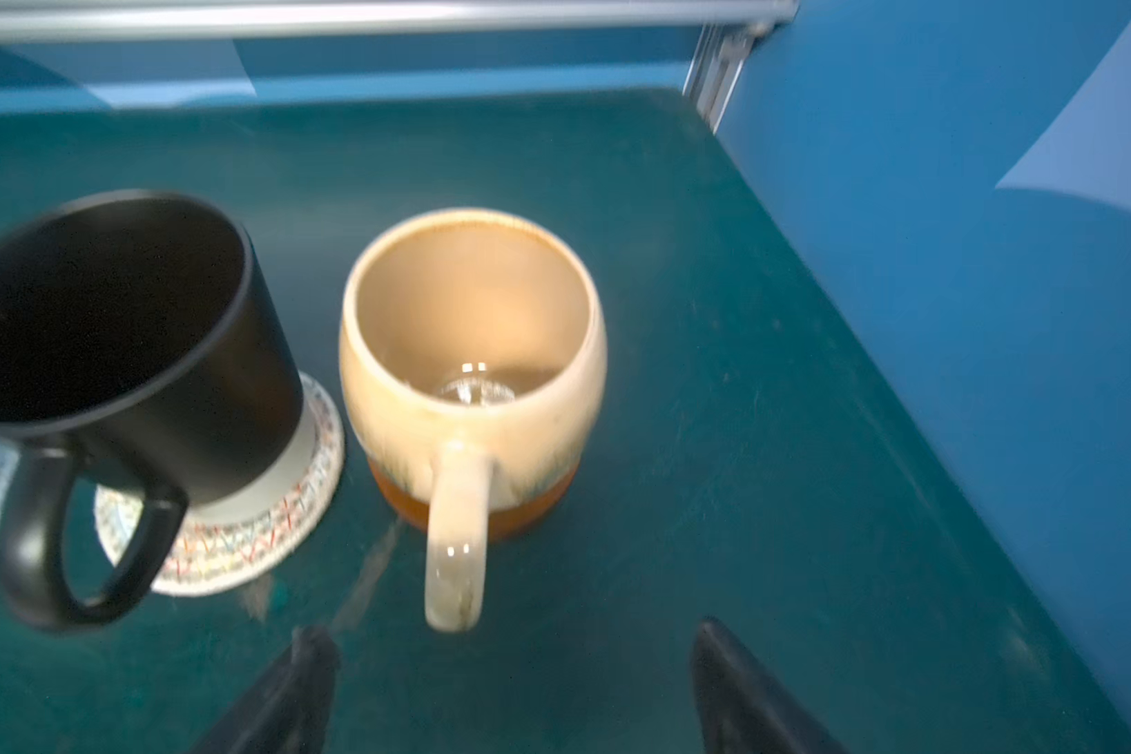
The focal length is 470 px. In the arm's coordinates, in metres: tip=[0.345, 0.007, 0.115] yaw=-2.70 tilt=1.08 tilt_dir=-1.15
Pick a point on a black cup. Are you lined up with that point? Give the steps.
Black cup: at (122, 323)
Spot straight below the gripper: (482, 691)
Offset right in the image ≈ -0.145 m
Offset up in the image ≈ 0.110 m
Image right, in the arm's axes = (cos(yaw), sin(yaw)) = (cos(-2.70), sin(-2.70)) = (-0.904, -0.427)
Image up, in the arm's axes = (-sin(yaw), cos(yaw)) = (0.427, -0.904)
Move = offset right * image right + offset up * image up = -0.145 * (-0.904, -0.427) + 0.110 * (0.427, -0.904) = (0.178, -0.038) m
New position = tip + move = (0.345, 0.007) + (0.178, -0.038) = (0.523, -0.031) m
Length of the move = sqrt(0.178^2 + (-0.038)^2) = 0.182 m
Lined up (within 0.02 m)? 0.182 >= 0.02, so no
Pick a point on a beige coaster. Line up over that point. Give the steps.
Beige coaster: at (265, 530)
Spot straight below the gripper: (482, 691)
Offset right in the image ≈ -0.097 m
Offset up in the image ≈ 0.056 m
Image right, in the arm's axes = (cos(yaw), sin(yaw)) = (cos(-2.70), sin(-2.70)) = (-0.904, -0.427)
Image up, in the arm's axes = (-sin(yaw), cos(yaw)) = (0.427, -0.904)
Move = offset right * image right + offset up * image up = -0.097 * (-0.904, -0.427) + 0.056 * (0.427, -0.904) = (0.112, -0.009) m
New position = tip + move = (0.345, 0.007) + (0.112, -0.009) = (0.457, -0.002) m
Length of the move = sqrt(0.112^2 + (-0.009)^2) = 0.112 m
Lined up to begin with (within 0.02 m)? 0.112 >= 0.02, so no
